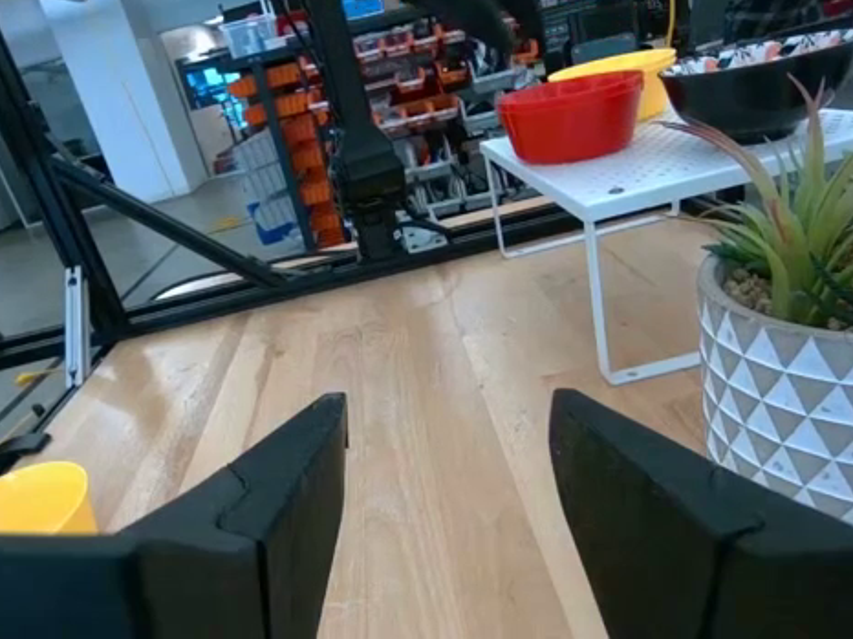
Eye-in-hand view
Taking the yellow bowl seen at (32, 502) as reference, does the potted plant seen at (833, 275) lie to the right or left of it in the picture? right
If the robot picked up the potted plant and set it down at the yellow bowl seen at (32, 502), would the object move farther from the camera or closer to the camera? farther
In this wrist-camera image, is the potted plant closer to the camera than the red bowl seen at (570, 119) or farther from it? closer
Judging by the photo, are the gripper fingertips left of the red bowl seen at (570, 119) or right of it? left
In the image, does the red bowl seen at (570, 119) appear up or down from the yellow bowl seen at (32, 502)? up
